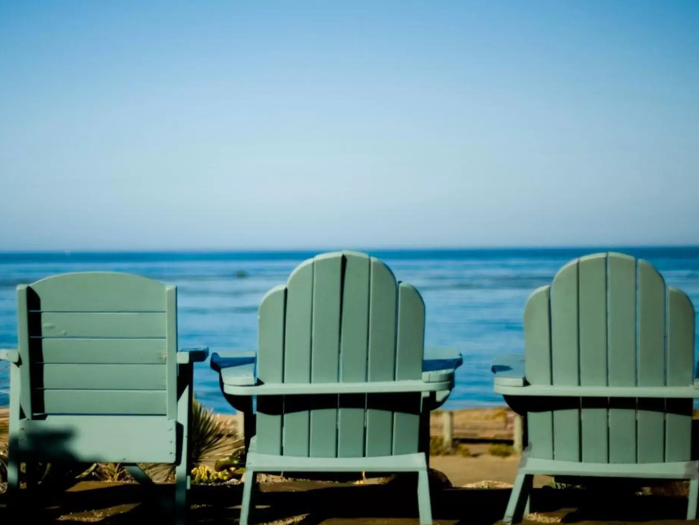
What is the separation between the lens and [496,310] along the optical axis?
3844cm

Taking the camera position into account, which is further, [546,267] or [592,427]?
[546,267]

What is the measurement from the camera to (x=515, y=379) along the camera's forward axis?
12.0 feet

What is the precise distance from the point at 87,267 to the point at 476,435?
5828cm

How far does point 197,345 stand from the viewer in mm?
31116

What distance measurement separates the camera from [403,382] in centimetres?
364

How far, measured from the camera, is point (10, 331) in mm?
28719

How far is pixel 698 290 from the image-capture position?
46564mm

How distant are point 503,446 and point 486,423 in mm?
2098

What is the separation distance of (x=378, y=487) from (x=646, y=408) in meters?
1.58

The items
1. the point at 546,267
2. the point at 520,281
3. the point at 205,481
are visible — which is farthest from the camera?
the point at 546,267

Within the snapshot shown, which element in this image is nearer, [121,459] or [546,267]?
[121,459]

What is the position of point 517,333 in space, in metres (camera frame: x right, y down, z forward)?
(5.49, 2.33, 31.31)

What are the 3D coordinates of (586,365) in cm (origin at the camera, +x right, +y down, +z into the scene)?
(90, 39, 367)

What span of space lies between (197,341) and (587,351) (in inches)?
1081

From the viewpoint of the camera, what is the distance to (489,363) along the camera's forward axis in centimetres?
2729

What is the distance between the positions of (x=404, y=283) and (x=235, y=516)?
150 centimetres

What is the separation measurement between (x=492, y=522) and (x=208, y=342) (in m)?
25.9

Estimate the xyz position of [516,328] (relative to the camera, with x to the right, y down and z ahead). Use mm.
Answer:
(5734, 2253, 32898)

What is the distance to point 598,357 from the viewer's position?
3.65 metres

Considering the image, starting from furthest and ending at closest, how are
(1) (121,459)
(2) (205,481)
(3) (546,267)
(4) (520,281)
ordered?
(3) (546,267) > (4) (520,281) > (2) (205,481) > (1) (121,459)

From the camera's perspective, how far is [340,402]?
369 centimetres
